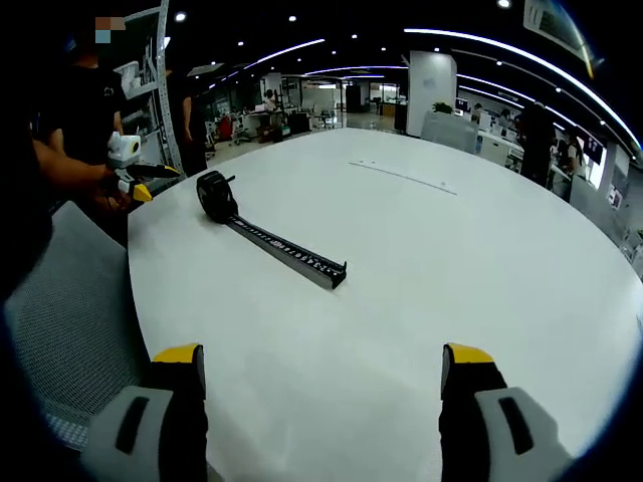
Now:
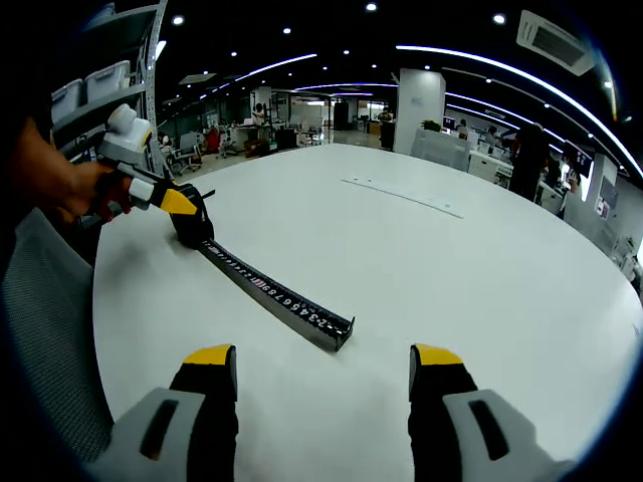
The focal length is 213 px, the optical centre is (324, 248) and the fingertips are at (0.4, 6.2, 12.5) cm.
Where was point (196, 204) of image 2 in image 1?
[222, 187]
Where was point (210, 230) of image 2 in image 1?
[235, 208]
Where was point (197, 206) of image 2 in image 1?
[223, 188]
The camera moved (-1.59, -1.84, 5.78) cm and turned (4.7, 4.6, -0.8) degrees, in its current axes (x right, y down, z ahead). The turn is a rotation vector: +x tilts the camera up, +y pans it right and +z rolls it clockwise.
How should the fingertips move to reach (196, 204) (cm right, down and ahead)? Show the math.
Match in image 1: (222, 187)
Lens distortion: too large to triangulate
Estimated depth ≈ 24.9 cm
Right of the camera ≈ -17.6 cm
Down from the camera ≈ -6.1 cm
From the fingertips = (right, down, depth) − fingertips = (-17.6, -6.1, 24.9) − (0.4, 6.2, 12.5) = (-18.0, -12.3, 12.4) cm
Is that point where the fingertips would close? no
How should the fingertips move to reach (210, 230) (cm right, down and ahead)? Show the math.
Match in image 1: (235, 208)
Lens distortion: small
Corrected for the turn = (235, 208) rotated by (-4.7, -4.6, 0.8) degrees = (216, 223)
Shift in y = 223 − 230 = -7 px, too small to triangulate
Estimated depth ≈ 27.3 cm
Right of the camera ≈ -16.4 cm
Down from the camera ≈ -2.6 cm
From the fingertips = (right, down, depth) − fingertips = (-16.4, -2.6, 27.3) − (0.4, 6.2, 12.5) = (-16.8, -8.8, 14.8) cm
Is that point where the fingertips would close? no
